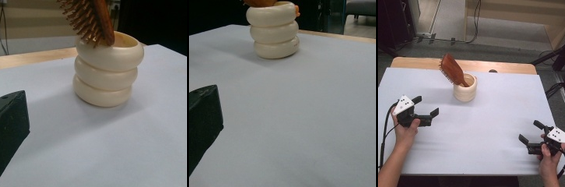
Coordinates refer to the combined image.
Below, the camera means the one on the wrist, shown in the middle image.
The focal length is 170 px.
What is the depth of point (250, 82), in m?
0.29
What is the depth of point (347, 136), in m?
0.17
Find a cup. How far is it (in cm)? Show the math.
Position in the image: (274, 32)
Endpoints: (251, 35), (298, 26)
Size in pixels = √((298 - 251)² + (35 - 26)²) = 48 px
Physical size ≈ 9.7 cm
Depth = focal length × physical size / size in pixels = 170 × 9.7 / 48 = 34.4 cm
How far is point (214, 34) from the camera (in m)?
0.60
